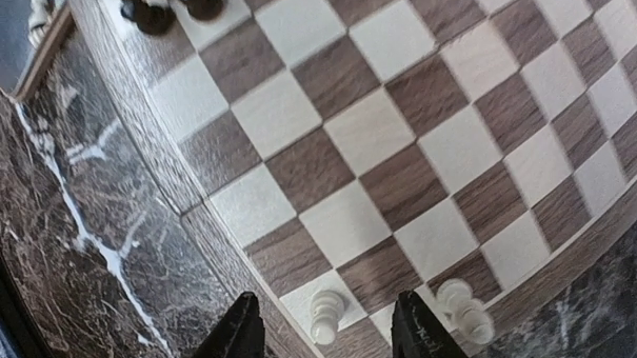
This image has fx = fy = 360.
Input: how far is the chessboard at 401,75 in front of gripper along the direction its pointing
Round it. Use a full sentence.
Output: The axial distance from the jaws to the chessboard at 401,75 is 9 cm.
Input: how to center the jaws on the chessboard at 401,75? left or right, up or down, how much
Round it. Use a full sentence.
Output: To line the gripper up with the chessboard at 401,75, it should move 3 cm right and 4 cm up.
